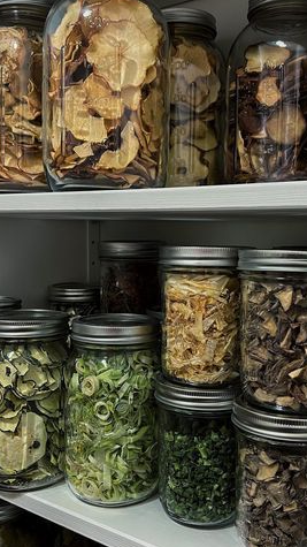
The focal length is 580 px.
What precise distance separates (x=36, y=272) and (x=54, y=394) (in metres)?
0.34

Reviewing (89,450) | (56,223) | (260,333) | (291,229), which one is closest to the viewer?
(260,333)

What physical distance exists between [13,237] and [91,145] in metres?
0.41

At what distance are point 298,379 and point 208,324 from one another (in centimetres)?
12

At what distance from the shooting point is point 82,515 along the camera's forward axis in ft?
2.38

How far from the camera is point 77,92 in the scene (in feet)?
2.22

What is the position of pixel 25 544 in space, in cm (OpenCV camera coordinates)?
(-20, 43, 92)

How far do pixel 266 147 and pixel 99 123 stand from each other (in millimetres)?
192

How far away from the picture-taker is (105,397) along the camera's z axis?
731mm

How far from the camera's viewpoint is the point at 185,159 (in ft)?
2.52

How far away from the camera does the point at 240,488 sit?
66 centimetres

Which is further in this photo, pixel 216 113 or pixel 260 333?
pixel 216 113

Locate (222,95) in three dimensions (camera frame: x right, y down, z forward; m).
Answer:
(0.10, -0.25, 0.80)

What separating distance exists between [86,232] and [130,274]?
10.2 inches

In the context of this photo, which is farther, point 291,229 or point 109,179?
point 291,229

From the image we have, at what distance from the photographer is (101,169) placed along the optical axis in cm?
67

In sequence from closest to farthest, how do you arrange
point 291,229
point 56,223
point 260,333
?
point 260,333, point 291,229, point 56,223

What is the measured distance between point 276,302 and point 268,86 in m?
0.24

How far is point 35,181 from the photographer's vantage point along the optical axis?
806 mm

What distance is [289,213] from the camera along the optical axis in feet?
2.26

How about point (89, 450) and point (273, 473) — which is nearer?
point (273, 473)

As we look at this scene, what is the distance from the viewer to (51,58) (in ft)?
2.34

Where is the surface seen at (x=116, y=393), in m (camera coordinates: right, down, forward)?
(-0.05, 0.15, 0.73)
